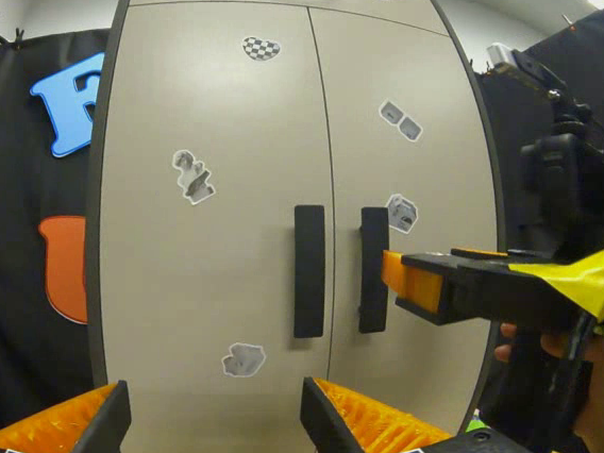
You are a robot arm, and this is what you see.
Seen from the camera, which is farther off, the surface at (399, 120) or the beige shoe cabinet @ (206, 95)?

surface at (399, 120)

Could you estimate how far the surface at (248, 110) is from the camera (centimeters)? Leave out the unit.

34.1

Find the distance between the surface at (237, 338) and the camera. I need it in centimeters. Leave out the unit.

32.4

